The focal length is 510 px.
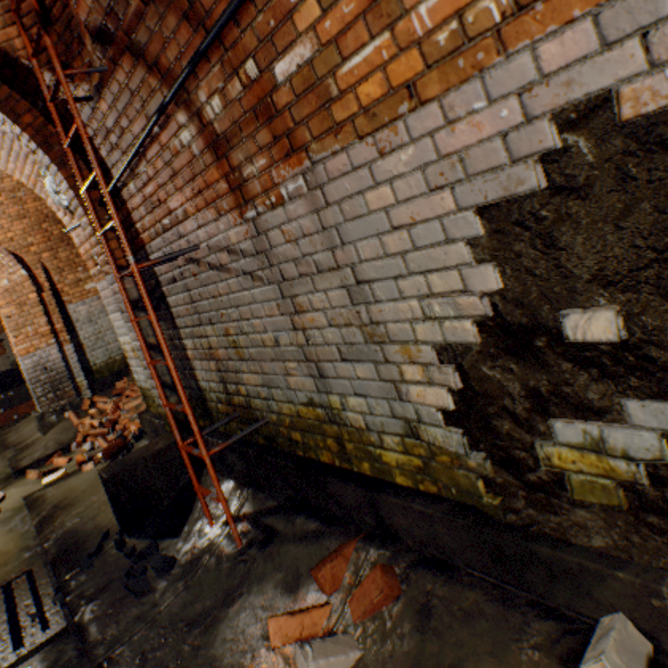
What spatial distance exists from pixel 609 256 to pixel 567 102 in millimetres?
430

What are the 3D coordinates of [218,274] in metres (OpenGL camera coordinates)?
(-0.76, 0.40, -3.20)

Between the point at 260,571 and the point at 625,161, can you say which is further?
the point at 260,571

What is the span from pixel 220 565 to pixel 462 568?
64.8 inches

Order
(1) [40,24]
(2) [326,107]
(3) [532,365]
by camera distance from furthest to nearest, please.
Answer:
1. (1) [40,24]
2. (2) [326,107]
3. (3) [532,365]

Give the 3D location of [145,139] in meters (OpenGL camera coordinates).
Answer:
(-1.20, 1.24, -2.98)

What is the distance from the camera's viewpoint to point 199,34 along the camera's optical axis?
222cm

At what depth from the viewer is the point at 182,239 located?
3.39 m

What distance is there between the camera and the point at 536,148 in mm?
1440

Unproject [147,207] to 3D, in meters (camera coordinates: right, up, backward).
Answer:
(-1.41, 0.96, -3.59)

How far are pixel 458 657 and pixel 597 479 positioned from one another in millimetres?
875

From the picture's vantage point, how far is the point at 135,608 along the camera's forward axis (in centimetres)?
336

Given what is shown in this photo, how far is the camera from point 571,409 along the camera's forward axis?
5.81ft

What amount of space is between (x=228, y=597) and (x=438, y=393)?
186cm

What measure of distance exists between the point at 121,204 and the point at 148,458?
2.15 metres

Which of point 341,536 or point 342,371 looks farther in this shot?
point 341,536

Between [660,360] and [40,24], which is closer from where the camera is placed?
[660,360]

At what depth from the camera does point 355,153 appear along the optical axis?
194 cm

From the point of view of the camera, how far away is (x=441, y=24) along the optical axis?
1.47 meters

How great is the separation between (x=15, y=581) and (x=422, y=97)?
511 centimetres

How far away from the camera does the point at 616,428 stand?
5.49 feet

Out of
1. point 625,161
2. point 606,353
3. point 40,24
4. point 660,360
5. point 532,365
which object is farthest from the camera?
point 40,24

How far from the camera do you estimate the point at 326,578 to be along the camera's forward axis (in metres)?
2.64
